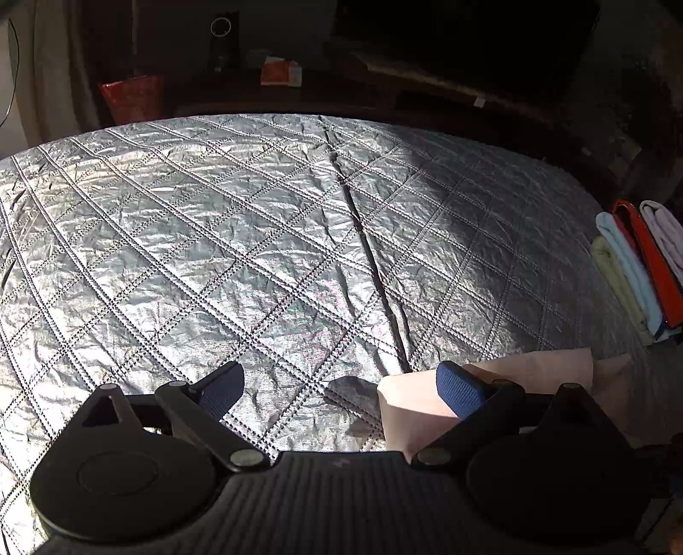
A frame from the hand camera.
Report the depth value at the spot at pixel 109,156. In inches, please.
11.5 in
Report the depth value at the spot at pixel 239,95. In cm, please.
75.7 cm
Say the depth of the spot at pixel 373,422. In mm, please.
188 mm
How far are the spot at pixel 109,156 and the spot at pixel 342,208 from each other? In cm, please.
30.2 cm
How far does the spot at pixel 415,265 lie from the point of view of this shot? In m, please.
0.277 m
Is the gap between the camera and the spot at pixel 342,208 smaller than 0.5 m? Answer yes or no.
yes
